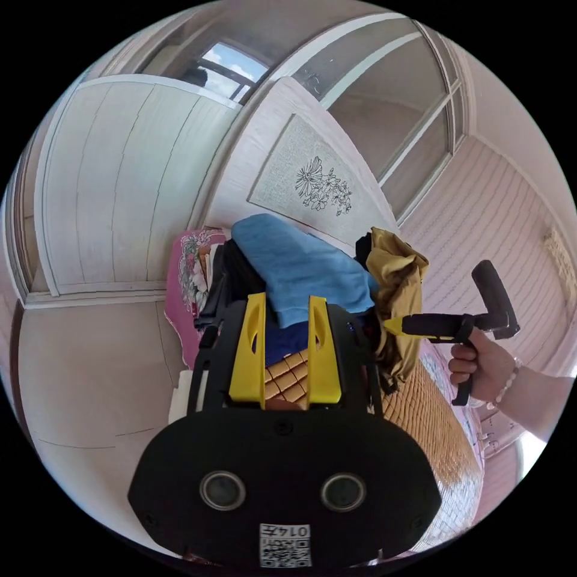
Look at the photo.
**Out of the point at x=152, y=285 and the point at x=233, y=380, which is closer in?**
the point at x=233, y=380

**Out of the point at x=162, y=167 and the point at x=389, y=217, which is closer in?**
the point at x=162, y=167

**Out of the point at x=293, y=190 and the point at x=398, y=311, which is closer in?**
the point at x=398, y=311

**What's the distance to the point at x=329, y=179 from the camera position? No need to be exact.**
approx. 0.62 meters

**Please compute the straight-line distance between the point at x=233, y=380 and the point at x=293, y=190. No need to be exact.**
approx. 0.67 meters

